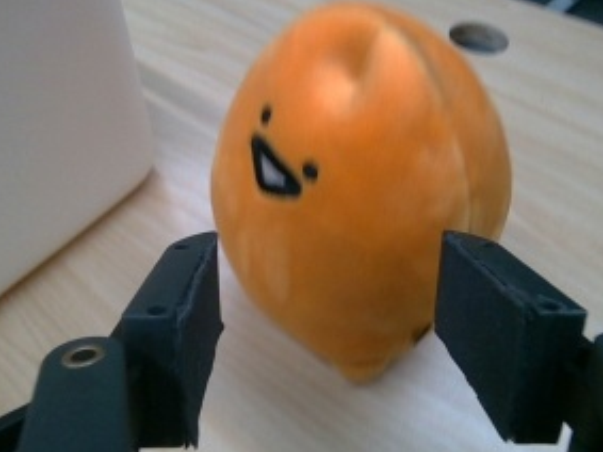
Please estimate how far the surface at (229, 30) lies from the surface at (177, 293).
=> approx. 36.8 centimeters
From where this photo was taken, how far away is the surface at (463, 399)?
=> approx. 21.4 centimeters
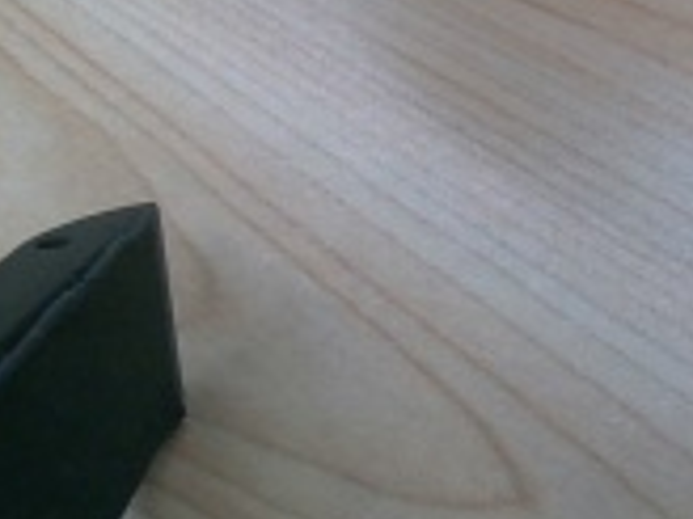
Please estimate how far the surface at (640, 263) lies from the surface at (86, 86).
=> approx. 7.5 centimeters
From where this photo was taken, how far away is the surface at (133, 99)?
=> approx. 12.5 centimeters
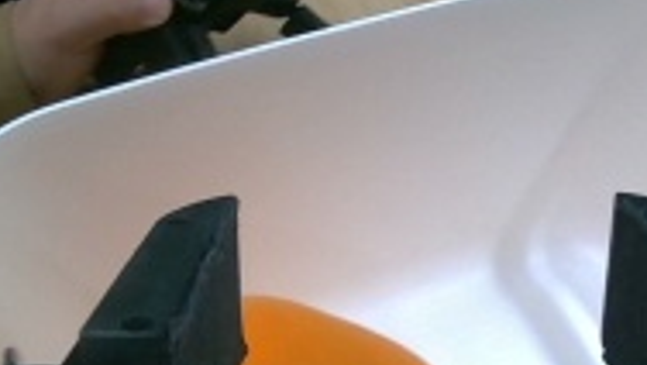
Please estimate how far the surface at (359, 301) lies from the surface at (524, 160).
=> approx. 9.4 centimeters
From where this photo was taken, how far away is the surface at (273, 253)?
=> approx. 29.7 centimeters
